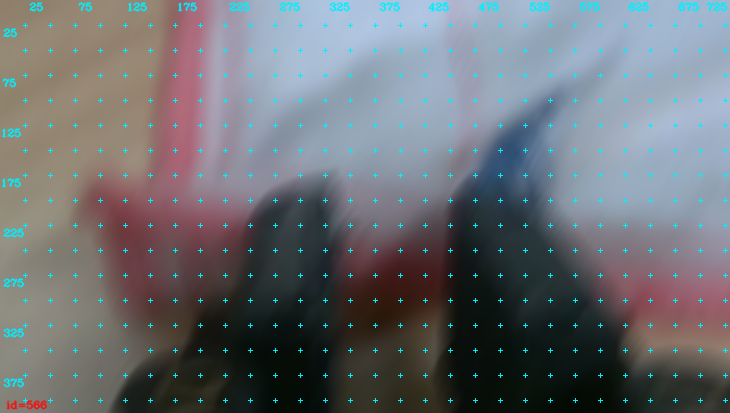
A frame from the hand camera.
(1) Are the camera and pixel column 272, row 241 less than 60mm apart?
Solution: no
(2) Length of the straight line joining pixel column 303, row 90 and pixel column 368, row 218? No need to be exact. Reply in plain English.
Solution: The segment joining pixel column 303, row 90 and pixel column 368, row 218 has a length of 34mm.
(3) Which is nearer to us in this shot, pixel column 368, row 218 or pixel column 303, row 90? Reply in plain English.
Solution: Of pixel column 368, row 218 and pixel column 303, row 90, the one in front from the camera's view is pixel column 368, row 218.
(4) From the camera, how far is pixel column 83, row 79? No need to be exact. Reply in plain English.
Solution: Pixel column 83, row 79 sits 132mm from the camera.
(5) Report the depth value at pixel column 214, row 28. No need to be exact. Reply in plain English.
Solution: Judging by eye, pixel column 214, row 28 is 139mm from the camera.
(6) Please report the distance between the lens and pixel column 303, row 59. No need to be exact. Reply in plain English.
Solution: The depth of pixel column 303, row 59 is 138mm.
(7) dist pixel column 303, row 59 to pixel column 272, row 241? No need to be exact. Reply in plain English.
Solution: Pixel column 303, row 59 and pixel column 272, row 241 sit about 56mm from each other.
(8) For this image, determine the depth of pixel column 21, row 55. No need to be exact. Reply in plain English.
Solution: In camera coordinates, pixel column 21, row 55 has a depth of 134mm.
